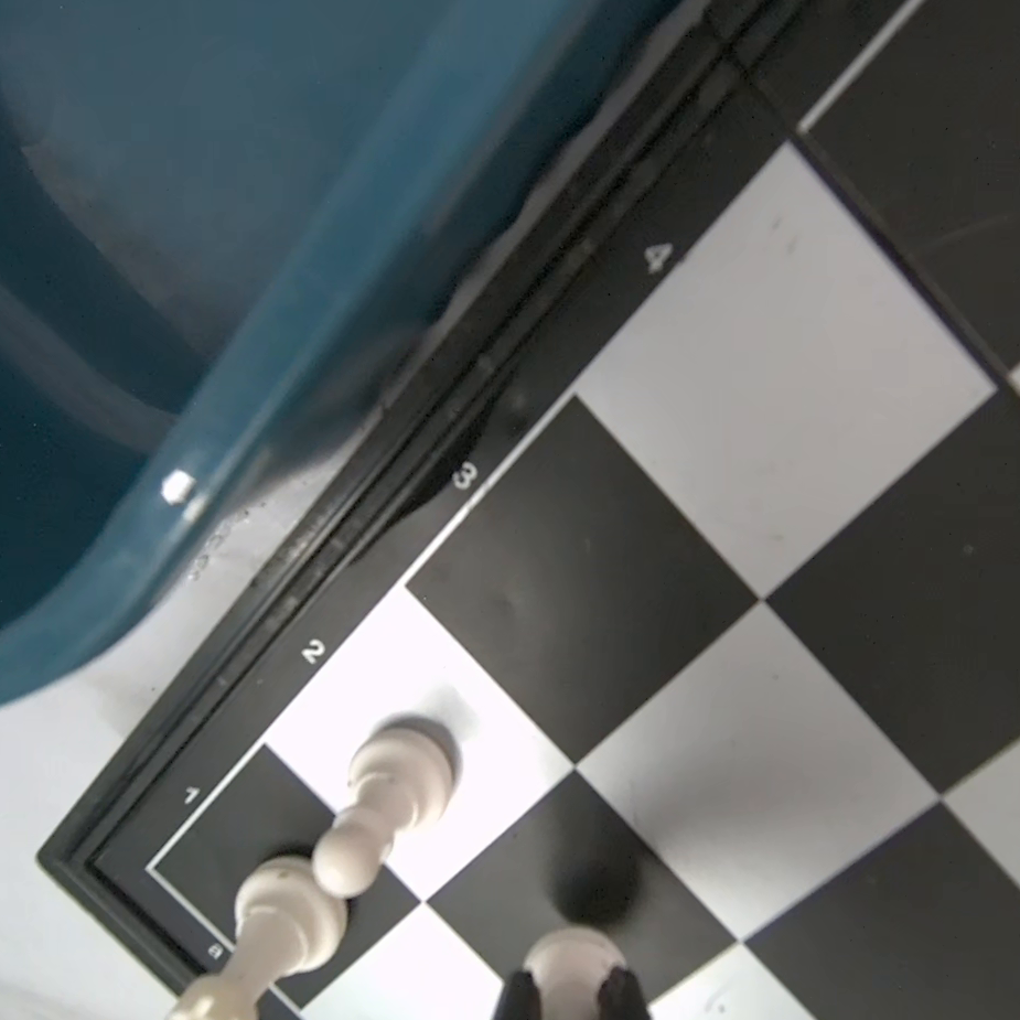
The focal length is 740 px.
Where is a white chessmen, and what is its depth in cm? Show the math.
Location: (403, 775)
Edges: (314, 868), (438, 742)
Apparent span = sqrt((438 - 314)^2 + (868 - 742)^2) = 177 px
True span: about 2.4 cm
Depth = focal length * true span / apparent span = 740 * 2.4 / 177 = 10.0 cm
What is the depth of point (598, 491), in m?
0.098
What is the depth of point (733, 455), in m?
0.094
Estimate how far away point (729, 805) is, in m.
0.106
